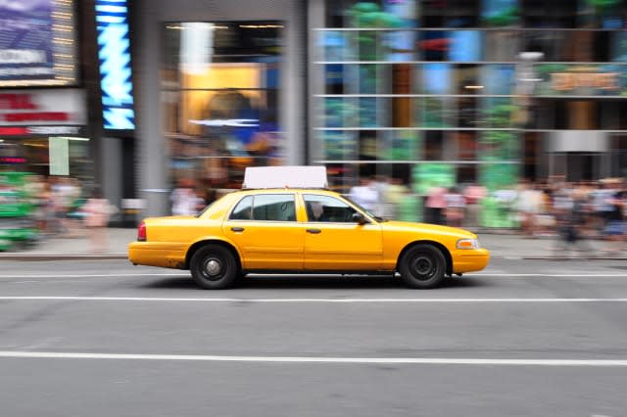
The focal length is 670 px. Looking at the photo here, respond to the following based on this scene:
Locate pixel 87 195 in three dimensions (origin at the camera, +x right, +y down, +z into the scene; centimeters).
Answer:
(-697, -41, 2055)

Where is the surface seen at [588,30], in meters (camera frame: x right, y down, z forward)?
(7.93, -5.13, 19.22)

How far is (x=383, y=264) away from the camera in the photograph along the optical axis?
31.3ft

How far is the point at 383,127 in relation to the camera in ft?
63.4

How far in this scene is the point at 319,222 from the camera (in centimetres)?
962

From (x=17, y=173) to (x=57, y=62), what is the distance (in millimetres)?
4599

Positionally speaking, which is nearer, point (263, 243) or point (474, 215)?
point (263, 243)

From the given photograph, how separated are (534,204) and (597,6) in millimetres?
6075

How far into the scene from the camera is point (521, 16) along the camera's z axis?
1925 cm

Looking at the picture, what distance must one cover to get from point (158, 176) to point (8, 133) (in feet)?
15.3

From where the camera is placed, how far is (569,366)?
568cm

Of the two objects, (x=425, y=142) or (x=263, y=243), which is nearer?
(x=263, y=243)

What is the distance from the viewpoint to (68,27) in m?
18.8

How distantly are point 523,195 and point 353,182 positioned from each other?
15.6 feet

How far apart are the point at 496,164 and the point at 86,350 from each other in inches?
595

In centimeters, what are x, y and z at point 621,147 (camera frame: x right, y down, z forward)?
(913, -181, 1973)

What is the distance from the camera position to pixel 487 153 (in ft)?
62.9

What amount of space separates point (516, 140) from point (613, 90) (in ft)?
10.4

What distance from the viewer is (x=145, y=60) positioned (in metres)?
20.3

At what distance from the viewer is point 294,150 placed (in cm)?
2031

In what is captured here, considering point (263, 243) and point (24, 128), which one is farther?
point (24, 128)
